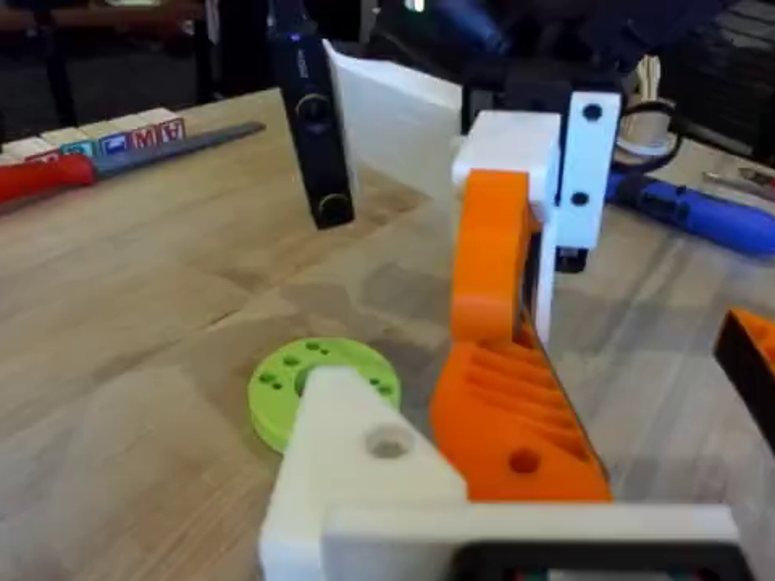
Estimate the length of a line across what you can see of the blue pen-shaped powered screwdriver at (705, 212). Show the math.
True span ~ 4.2 cm
Edge pixels: (698, 234), (711, 196)
Span in pixels = sqrt((711 - 698)**2 + (234 - 196)**2) = 40 px
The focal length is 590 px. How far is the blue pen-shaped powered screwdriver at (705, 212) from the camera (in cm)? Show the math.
Depth = focal length * true span / span in pixels = 590 * 4.2 / 40 = 62.0 cm
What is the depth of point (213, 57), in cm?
249.2
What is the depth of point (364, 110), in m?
0.311
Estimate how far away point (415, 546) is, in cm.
8.7
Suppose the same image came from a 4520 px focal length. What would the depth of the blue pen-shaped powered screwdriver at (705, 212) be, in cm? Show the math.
Depth = focal length * true span / span in pixels = 4520 * 4.2 / 40 = 474.6 cm
